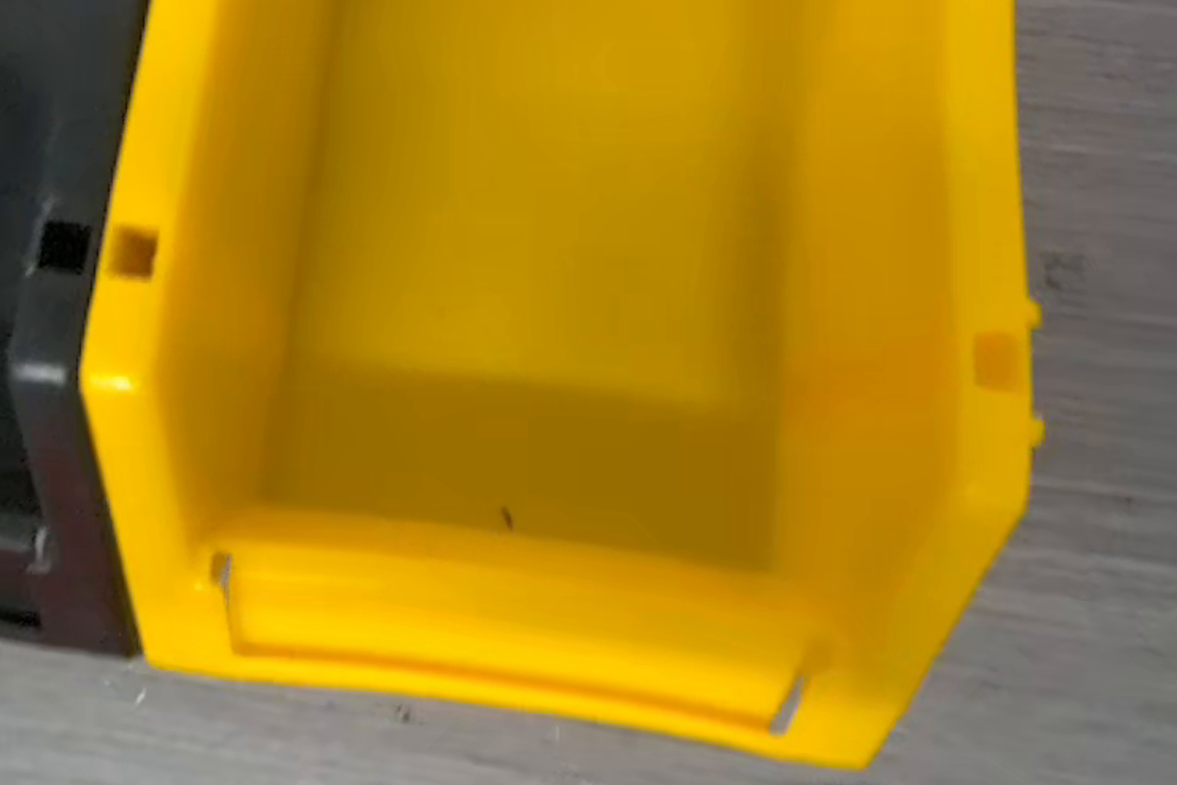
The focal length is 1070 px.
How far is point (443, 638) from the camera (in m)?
0.168
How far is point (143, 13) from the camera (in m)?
0.149
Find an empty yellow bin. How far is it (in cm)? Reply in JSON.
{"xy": [968, 104], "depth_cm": 14.5}
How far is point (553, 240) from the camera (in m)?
0.219
